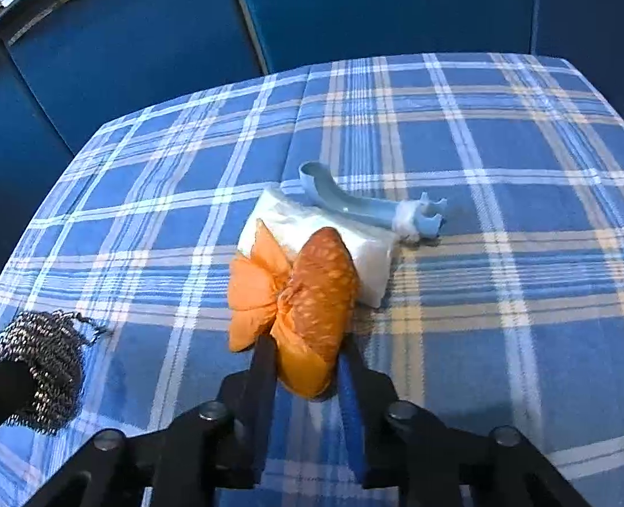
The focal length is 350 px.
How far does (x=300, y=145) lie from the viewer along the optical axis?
0.230m

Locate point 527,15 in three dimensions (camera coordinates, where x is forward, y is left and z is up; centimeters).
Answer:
(39.7, -35.9, 39.2)

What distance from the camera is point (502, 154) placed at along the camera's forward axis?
7.34 inches

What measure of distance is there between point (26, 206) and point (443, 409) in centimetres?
80.9

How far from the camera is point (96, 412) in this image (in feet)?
0.463

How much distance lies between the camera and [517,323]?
12.8cm

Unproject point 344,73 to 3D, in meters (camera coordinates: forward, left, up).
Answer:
(0.285, -0.030, 0.162)

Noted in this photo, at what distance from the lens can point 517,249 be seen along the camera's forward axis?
0.485 feet

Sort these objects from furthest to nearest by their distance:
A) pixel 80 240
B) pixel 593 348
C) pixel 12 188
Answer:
pixel 12 188 → pixel 80 240 → pixel 593 348

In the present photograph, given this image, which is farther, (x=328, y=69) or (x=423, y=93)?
(x=328, y=69)

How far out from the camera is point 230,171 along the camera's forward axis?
230 millimetres

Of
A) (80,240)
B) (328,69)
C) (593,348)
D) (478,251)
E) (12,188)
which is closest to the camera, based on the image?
(593,348)

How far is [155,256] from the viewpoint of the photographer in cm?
19.8

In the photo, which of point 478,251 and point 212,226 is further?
point 212,226

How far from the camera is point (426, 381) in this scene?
12.4cm

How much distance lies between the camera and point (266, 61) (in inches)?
18.16

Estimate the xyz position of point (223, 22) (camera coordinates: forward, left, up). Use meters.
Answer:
(0.401, 0.121, 0.322)

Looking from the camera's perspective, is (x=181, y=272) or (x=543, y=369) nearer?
(x=543, y=369)

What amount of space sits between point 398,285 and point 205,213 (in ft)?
0.413

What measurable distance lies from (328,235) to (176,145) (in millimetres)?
212

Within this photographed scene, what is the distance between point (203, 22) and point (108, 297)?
1.332ft

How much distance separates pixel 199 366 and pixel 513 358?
135 millimetres

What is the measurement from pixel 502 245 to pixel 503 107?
0.130 meters
